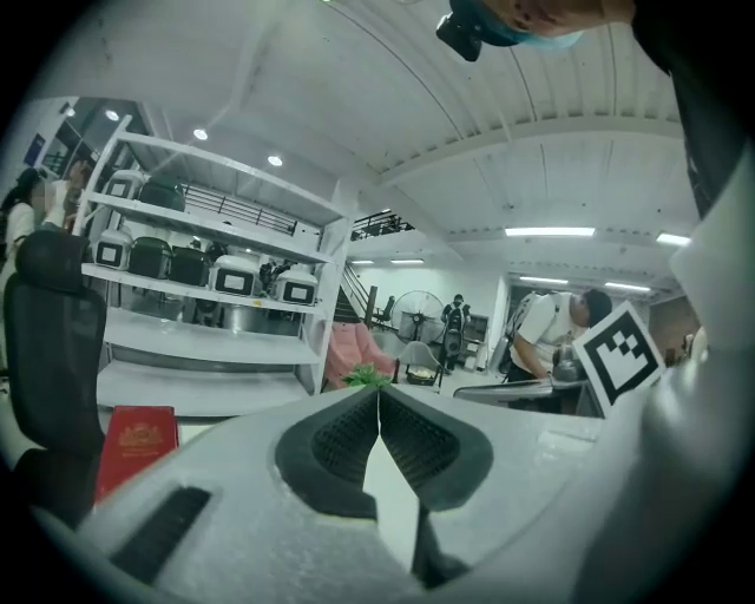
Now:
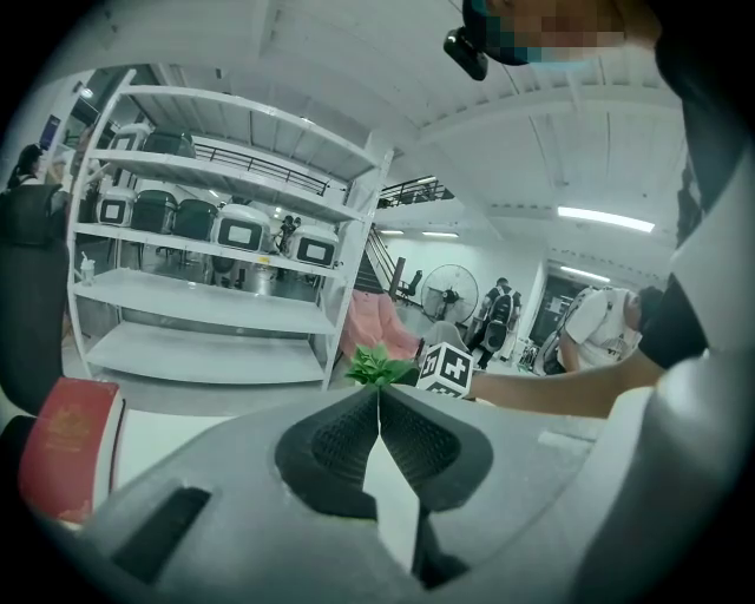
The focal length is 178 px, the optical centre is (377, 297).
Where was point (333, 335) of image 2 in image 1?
[318, 364]
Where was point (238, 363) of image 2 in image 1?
[232, 397]
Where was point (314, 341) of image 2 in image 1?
[299, 372]
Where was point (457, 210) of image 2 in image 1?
[420, 239]
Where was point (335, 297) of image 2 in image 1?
[316, 330]
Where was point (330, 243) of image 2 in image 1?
[311, 285]
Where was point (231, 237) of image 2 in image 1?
[227, 284]
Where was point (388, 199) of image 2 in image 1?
[357, 232]
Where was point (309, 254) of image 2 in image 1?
[293, 295]
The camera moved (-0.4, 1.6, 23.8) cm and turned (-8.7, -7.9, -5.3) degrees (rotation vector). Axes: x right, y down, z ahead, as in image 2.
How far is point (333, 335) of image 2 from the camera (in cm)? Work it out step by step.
Same point in image 1: (318, 364)
Lens distortion: small
Corrected for the turn = (318, 364) rotated by (8.7, 7.9, 5.3) degrees = (342, 329)
Parallax in x = 342 - 333 = 9 px, too small to triangulate
Estimated depth ≈ 134.4 cm
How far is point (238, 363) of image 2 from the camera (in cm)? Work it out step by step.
Same point in image 1: (232, 397)
Lens distortion: too large to triangulate
Estimated depth ≈ 112.8 cm
